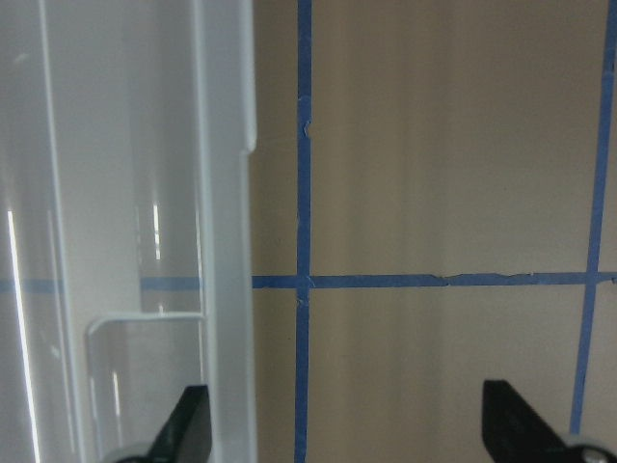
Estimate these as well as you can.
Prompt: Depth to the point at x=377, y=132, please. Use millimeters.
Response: 332 millimeters.

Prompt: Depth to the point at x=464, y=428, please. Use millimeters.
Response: 379 millimeters.

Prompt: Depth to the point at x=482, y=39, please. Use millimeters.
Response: 329 millimeters.

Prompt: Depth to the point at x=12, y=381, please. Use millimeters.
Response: 333 millimeters.

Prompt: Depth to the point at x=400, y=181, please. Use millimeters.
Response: 340 millimeters.

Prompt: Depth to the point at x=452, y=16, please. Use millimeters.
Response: 324 millimeters.

